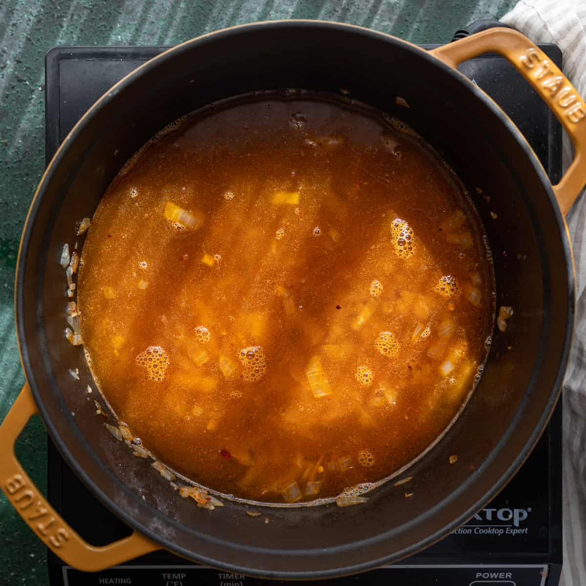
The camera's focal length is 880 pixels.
Could you tell me whether the pot rim at (302, 553) would fit into a gap 130 millimeters wide?
=> No
In the actual world, the chopped onion piece at (317, 378) is how far from the staub logo on handle at (35, 510)?
=> 162 millimeters
Figure out the length of the chopped onion piece at (317, 378).
=> 22 millimeters
Along whichever side is longest, how long is the staub logo on handle at (35, 510)?
=> 40 millimeters
Not the length, the width: how wide is the chopped onion piece at (317, 378)?
=> 10 millimeters
